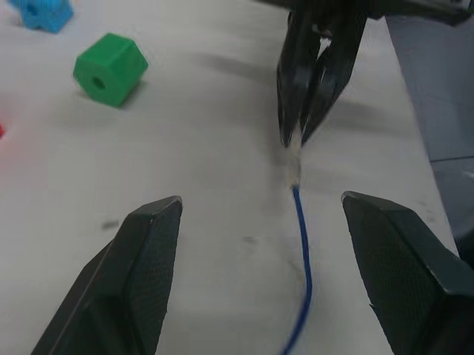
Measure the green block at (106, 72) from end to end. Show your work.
Physical span ≈ 4.0 cm
Opposite edges: (86, 93), (135, 44)
Span in the image = √((135 - 86)² + (93 - 44)²) = 69 px
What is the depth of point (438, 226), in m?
0.15
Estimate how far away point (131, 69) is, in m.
0.17
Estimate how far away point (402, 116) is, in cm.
20.1
